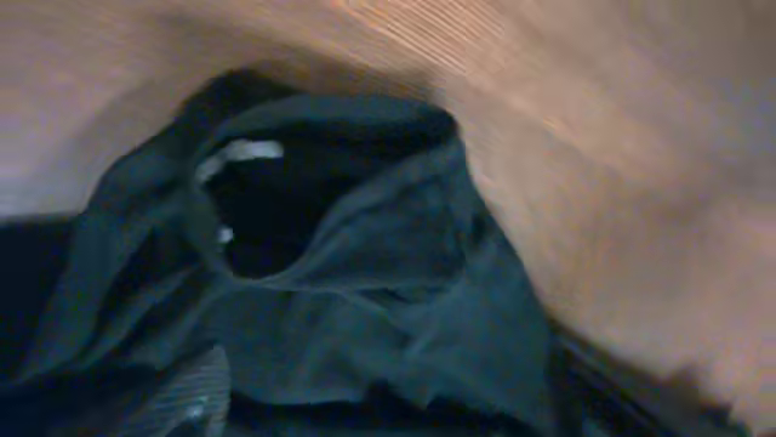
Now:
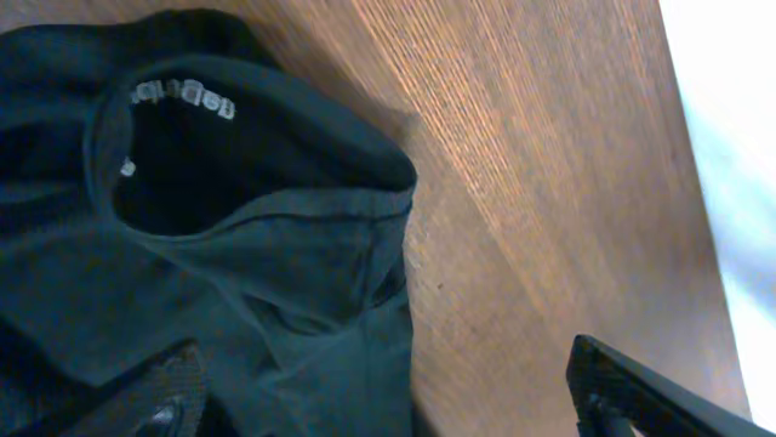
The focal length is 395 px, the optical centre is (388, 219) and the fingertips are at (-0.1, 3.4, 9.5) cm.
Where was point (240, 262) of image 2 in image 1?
[344, 266]
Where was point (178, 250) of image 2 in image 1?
[295, 279]
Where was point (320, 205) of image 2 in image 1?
[384, 188]
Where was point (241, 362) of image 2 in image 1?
[384, 345]
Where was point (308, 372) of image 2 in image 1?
[443, 330]
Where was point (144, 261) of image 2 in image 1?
[274, 300]
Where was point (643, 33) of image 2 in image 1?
out of view
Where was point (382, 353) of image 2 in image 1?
[502, 288]
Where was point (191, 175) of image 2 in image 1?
[272, 216]
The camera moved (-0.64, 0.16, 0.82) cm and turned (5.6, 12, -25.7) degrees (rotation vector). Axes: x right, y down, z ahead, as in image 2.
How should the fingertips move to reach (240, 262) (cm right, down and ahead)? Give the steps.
Match in image 1: (344, 266)
Lens distortion: small
With the camera's turn undone = (344, 266) rotated by (-5.6, -12, 25.7) degrees = (232, 263)
Parallax in x = 232 − 240 = -8 px, too small to triangulate
Estimated depth ≈ 15.8 cm
Right of the camera = (x − centre x) × depth / focal length = (240 − 388) × 15.8 / 395 = -5.9 cm
Down from the camera = (y − centre y) × depth / focal length = (262 − 219) × 15.8 / 395 = 1.7 cm
From the fingertips = (right, down, depth) − fingertips = (-5.9, 1.7, 15.8) − (-0.1, 3.4, 9.5) = (-5.8, -1.7, 6.3) cm
Would the fingertips close on that exact spot? no
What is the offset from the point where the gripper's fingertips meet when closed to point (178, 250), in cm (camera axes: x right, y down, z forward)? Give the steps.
Match in image 1: (295, 279)
Lens distortion: small
With the camera's turn undone = (295, 279) rotated by (-5.6, -12, 25.7) degrees = (174, 254)
Parallax in x = 174 − 178 = -4 px, too small to triangulate
Estimated depth ≈ 14.6 cm
Right of the camera = (x − centre x) × depth / focal length = (178 − 388) × 14.6 / 395 = -7.8 cm
Down from the camera = (y − centre y) × depth / focal length = (250 − 219) × 14.6 / 395 = 1.1 cm
From the fingertips = (right, down, depth) − fingertips = (-7.8, 1.1, 14.6) − (-0.1, 3.4, 9.5) = (-7.7, -2.3, 5.1) cm
Would the fingertips close on that exact spot? no
